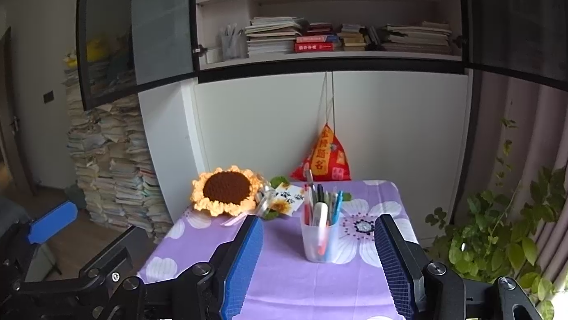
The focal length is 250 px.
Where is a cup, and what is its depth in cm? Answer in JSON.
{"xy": [318, 252], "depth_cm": 44.8}
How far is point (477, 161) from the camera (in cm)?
90.8
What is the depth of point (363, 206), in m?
0.628
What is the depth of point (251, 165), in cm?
96.8
